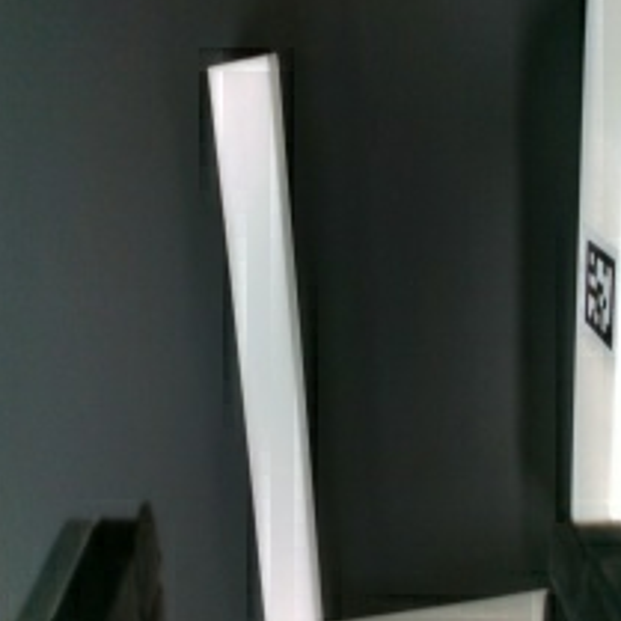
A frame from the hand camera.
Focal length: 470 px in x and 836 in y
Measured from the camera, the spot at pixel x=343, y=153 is 19.1 cm away.
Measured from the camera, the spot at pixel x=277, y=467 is 18.3 cm away.
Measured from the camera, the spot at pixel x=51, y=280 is 20.6 cm away.
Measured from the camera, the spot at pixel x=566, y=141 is 18.6 cm away.
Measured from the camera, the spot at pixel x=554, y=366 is 20.2 cm away.
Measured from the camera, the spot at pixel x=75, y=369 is 21.2 cm away.
